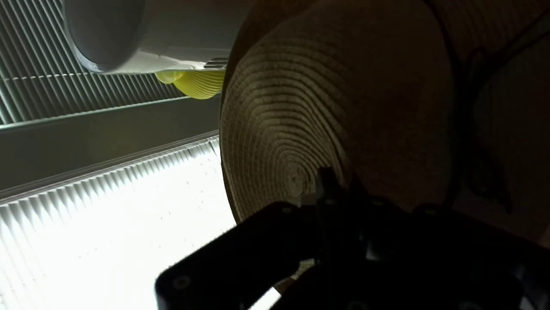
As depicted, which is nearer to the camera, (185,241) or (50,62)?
(50,62)

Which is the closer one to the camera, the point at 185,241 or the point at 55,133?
the point at 55,133

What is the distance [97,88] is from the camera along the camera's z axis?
0.927 meters

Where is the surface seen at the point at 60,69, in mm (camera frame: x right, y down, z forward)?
(-589, -234, 860)

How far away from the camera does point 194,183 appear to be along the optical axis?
1.137 metres

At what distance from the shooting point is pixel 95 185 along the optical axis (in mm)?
890

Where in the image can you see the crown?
(275,129)

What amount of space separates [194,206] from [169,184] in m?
0.121

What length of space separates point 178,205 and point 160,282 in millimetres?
1046

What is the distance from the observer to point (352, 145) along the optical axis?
0.505 ft

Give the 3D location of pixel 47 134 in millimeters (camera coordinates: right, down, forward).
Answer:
(-594, -54, 819)

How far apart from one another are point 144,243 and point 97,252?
13.3cm

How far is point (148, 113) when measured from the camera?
3.457ft

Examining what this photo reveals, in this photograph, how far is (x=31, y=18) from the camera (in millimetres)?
828

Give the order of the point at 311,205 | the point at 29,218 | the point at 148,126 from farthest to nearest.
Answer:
the point at 148,126 → the point at 29,218 → the point at 311,205

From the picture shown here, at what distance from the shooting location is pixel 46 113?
0.819 m

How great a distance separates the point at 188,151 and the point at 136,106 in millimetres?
233

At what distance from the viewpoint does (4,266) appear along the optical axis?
0.721m
